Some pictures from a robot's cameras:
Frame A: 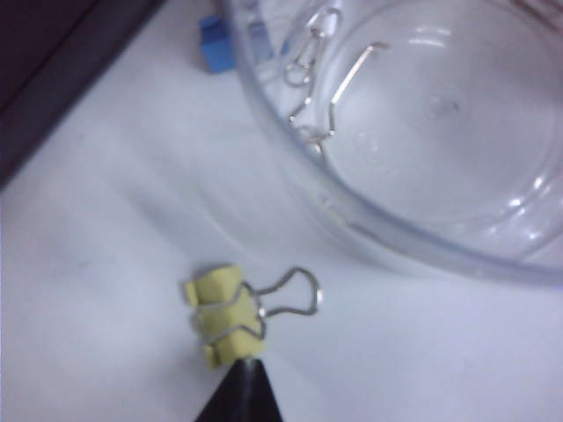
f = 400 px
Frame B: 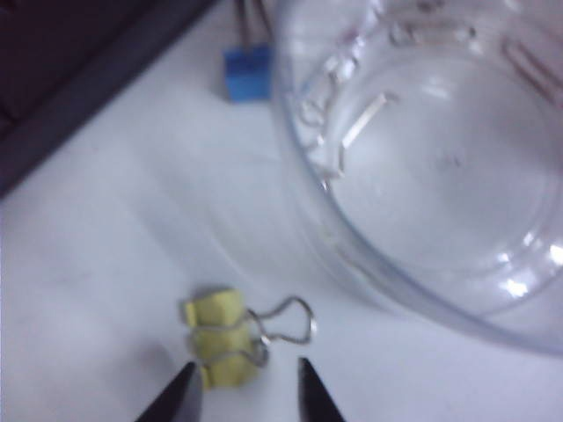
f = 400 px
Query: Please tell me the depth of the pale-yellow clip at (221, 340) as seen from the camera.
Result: about 12.1 cm
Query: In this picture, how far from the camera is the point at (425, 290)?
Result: about 12.4 cm
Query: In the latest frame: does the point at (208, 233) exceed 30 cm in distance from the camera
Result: no
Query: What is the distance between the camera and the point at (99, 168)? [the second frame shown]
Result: about 13.5 cm
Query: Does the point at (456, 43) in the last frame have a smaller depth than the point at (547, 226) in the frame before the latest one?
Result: no
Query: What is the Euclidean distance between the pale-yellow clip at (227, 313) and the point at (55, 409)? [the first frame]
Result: about 6.2 cm
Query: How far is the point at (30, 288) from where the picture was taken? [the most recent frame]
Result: about 12.9 cm
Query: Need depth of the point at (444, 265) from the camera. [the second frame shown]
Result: about 12.5 cm
